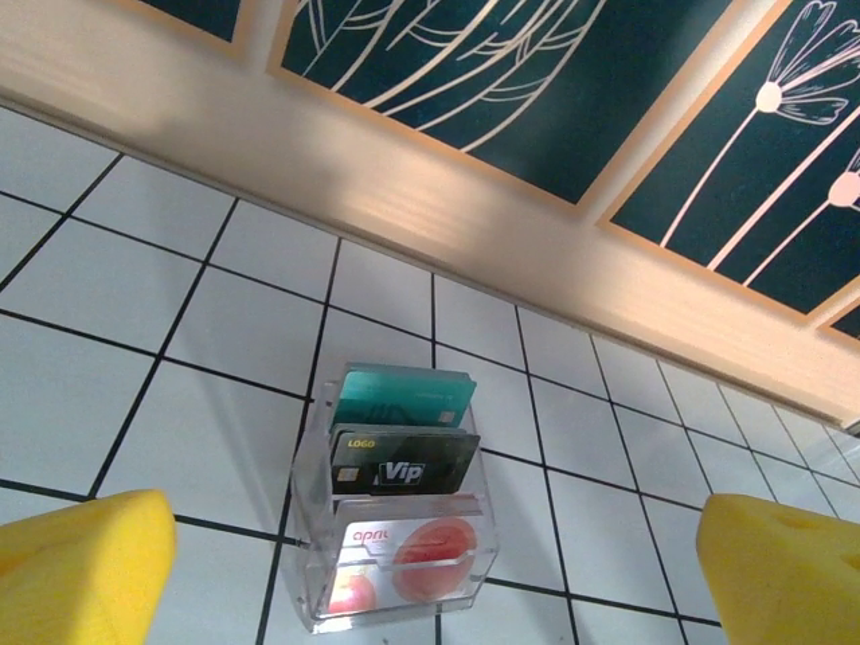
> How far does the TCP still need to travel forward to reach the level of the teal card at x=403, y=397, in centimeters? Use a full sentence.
The approach-axis offset between the TCP and the teal card at x=403, y=397 is 19.9cm.
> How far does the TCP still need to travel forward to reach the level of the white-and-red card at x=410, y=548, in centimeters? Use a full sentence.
The approach-axis offset between the TCP and the white-and-red card at x=410, y=548 is 13.3cm.
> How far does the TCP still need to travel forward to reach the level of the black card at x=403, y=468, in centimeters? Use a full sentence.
The approach-axis offset between the TCP and the black card at x=403, y=468 is 17.3cm.
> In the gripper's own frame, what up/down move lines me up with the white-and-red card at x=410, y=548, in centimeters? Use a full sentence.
For the arm to point straight at the white-and-red card at x=410, y=548, its up/down shift in the tool frame is 16.2cm down.
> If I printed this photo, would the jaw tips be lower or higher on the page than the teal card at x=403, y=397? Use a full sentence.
The jaw tips are lower in the photo.
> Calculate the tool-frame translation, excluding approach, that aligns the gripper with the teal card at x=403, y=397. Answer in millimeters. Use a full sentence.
The sideways and vertical offset from the gripper's axis to the teal card at x=403, y=397 is 17mm left and 109mm down.
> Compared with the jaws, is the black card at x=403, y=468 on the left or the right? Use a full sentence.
The black card at x=403, y=468 is positioned to the gripper's left.
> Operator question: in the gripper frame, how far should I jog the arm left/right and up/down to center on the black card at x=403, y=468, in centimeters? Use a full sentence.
The in-plane displacement from the gripper axis to the black card at x=403, y=468 amounts to 1.6cm left and 14.1cm down.
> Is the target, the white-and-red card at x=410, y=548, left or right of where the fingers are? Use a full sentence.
To grasp the white-and-red card at x=410, y=548, the jaws have to slide left.
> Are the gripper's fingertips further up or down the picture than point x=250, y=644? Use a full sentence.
The gripper's fingertips are further up in the picture.
